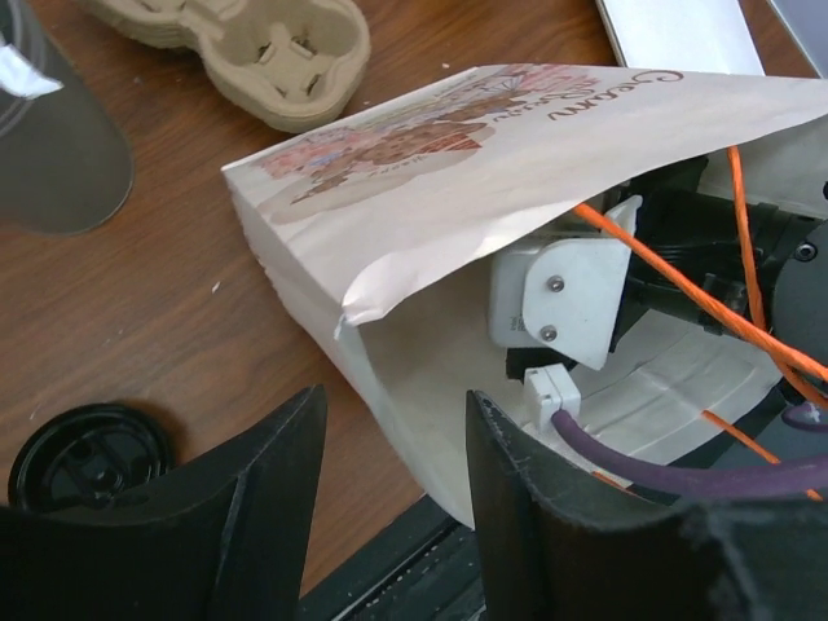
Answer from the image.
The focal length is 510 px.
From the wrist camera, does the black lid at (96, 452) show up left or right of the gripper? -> Left
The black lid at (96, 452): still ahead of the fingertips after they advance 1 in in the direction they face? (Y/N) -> Y
